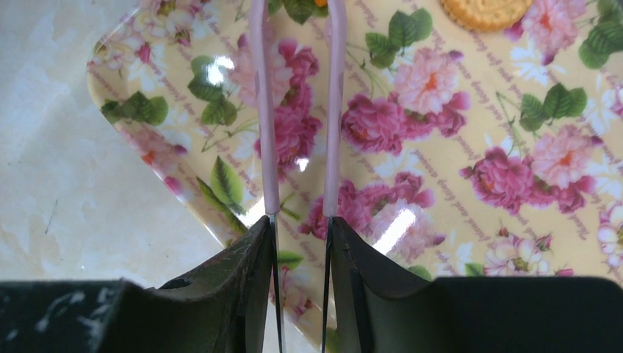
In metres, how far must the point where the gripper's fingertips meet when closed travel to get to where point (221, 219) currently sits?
0.042

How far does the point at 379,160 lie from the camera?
6.32 inches

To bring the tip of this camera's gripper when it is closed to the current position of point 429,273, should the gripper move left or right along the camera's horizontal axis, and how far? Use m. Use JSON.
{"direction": "right", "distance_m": 0.066}

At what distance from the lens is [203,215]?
15.2 centimetres

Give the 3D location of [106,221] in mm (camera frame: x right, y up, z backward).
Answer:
(-110, -23, -169)

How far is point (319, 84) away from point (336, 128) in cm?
2.5

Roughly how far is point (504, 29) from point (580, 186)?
0.090 m

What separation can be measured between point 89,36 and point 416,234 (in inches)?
7.69

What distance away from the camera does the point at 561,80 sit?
158mm

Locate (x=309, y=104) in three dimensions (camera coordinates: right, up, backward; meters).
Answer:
(-0.001, 0.037, -0.159)

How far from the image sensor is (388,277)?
0.255 feet

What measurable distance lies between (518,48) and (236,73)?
0.464ft

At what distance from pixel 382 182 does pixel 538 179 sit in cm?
8.1

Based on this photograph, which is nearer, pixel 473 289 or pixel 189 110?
pixel 473 289

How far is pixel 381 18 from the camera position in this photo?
155 mm

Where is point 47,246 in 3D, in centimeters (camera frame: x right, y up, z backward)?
(-14.3, -3.7, -17.0)

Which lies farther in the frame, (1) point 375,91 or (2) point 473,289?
(1) point 375,91

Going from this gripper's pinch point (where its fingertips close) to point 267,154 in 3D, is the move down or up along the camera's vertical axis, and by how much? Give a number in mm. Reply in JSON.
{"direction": "up", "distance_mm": 32}

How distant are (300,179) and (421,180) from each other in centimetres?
6.2

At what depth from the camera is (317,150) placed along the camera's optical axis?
16.0 cm

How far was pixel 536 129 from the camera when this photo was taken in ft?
0.525

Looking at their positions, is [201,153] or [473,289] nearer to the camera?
[473,289]

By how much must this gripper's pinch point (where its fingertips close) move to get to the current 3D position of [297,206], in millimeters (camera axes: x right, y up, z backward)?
(-3, 6, -14)

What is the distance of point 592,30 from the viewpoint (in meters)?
0.153

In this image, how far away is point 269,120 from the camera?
150 mm
